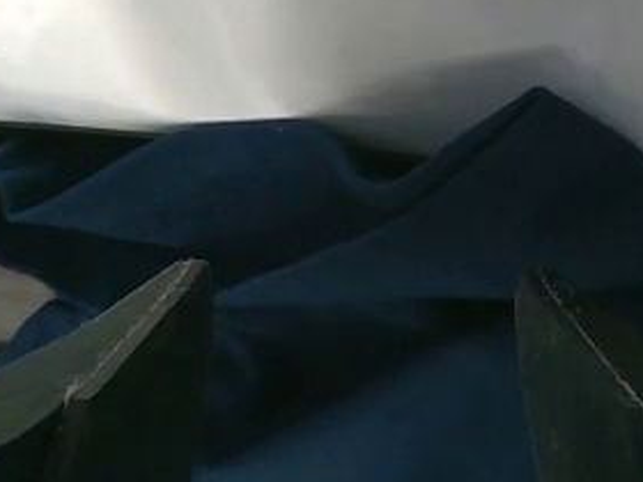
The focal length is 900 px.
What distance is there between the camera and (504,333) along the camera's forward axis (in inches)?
7.34

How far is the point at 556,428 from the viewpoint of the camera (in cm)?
12.0

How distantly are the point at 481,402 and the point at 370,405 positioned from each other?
25mm

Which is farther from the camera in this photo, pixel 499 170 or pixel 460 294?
pixel 460 294

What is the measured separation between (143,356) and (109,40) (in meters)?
0.078

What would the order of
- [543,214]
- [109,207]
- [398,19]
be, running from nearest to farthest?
[398,19] → [543,214] → [109,207]

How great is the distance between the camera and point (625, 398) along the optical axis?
0.088 metres

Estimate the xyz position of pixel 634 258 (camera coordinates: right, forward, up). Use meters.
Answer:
(0.055, 0.155, -0.003)

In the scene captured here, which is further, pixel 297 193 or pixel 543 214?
pixel 297 193

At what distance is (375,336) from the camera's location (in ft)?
0.662

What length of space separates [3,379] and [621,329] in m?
0.071

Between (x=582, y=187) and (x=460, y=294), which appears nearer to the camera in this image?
(x=582, y=187)

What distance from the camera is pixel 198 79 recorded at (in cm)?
16.8

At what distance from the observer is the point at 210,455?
0.761 feet

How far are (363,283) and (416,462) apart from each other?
53 mm

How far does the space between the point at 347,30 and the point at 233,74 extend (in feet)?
0.106

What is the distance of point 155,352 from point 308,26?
0.183 feet

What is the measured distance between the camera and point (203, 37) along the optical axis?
0.152m

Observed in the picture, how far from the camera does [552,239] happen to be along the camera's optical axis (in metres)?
0.156

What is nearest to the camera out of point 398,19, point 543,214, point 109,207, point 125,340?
point 125,340

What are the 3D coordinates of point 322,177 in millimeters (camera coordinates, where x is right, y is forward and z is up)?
(0, 174, 12)

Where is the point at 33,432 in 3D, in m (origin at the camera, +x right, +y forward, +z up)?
(-0.024, 0.078, -0.016)

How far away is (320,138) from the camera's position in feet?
0.548
